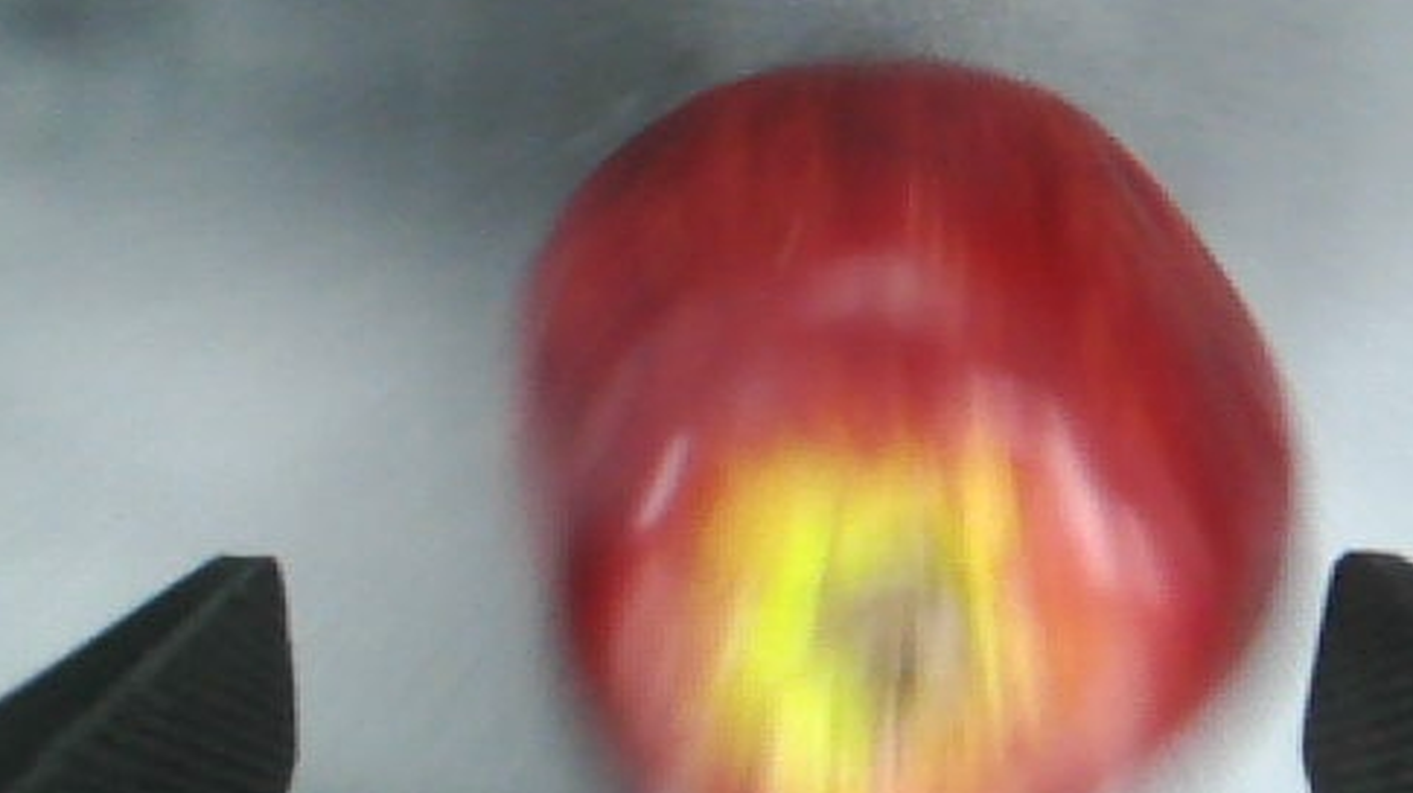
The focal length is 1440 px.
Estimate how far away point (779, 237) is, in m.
0.125
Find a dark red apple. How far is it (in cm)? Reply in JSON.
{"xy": [913, 456], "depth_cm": 11.8}
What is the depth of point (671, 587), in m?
0.123
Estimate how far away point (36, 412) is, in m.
0.186
